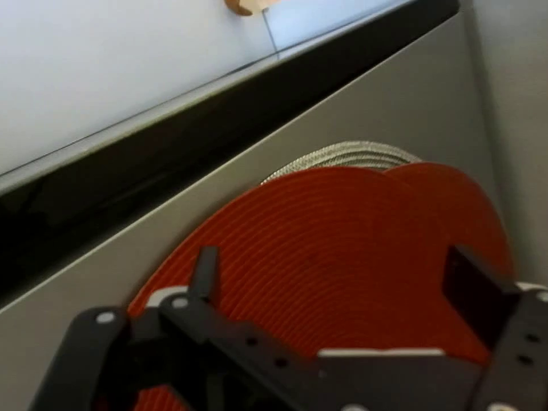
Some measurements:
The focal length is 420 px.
Q: Locate the silvery mat and estimate the distance from the camera (cm).
A: x=353, y=154, 31.3 cm
Q: Is the surface at x=402, y=319 farther from the camera than the surface at x=103, y=233, or is it the other way around?
A: The surface at x=402, y=319
Q: the depth at the surface at x=465, y=261?
A: About 14.7 cm
